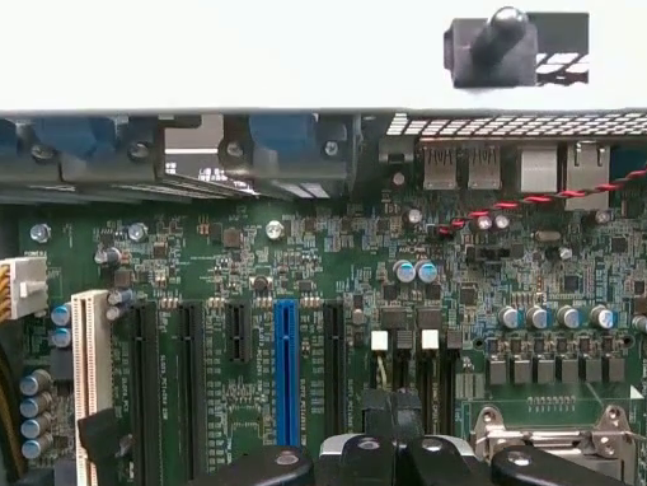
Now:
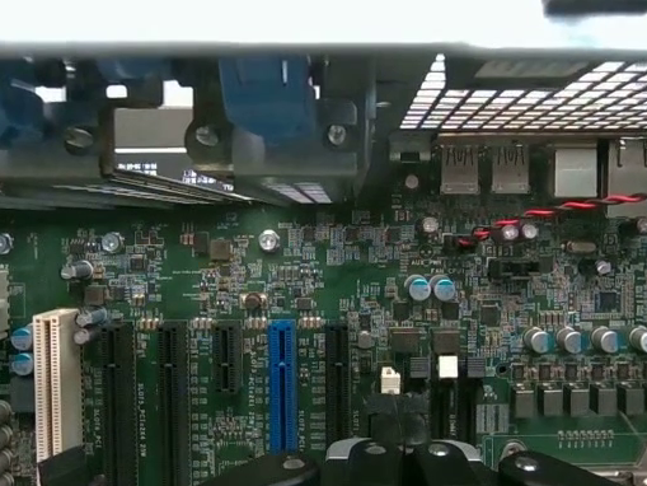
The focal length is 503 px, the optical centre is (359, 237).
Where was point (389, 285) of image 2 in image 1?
[380, 269]
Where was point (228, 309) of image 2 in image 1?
[239, 290]
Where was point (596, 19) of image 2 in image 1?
[487, 91]
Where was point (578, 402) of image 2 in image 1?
[545, 371]
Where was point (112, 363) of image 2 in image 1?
[139, 336]
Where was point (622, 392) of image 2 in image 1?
[582, 362]
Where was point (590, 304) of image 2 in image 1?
[556, 286]
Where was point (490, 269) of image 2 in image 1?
[467, 255]
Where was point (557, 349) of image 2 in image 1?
[526, 325]
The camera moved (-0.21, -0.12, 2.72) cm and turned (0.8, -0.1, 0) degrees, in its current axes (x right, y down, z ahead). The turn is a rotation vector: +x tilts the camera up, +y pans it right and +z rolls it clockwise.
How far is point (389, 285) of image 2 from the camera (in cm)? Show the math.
Same point in image 1: (380, 269)
Lens distortion: small
With the camera's turn undone = (380, 269) rotated by (-0.8, 0.1, 0) degrees = (381, 276)
Shift in y = 276 − 285 = -9 px, too small to triangulate
Estimated depth ≈ 18.9 cm
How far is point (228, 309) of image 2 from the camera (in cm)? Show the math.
Same point in image 1: (239, 290)
Lens distortion: small
With the camera's turn undone = (239, 290) rotated by (-0.8, 0.1, 0) degrees = (240, 297)
Shift in x = 240 − 228 = 12 px
Pixels from centre = 240 − 359 = -119 px
Depth = (focal length × move right − pixels from centre × move ahead) / shift = (503 × (-0.21) − (-119) × 2.72) / 12 = (-105.63 − (-323.68)) / 12 = 218.05 / 12 = 18.2 cm
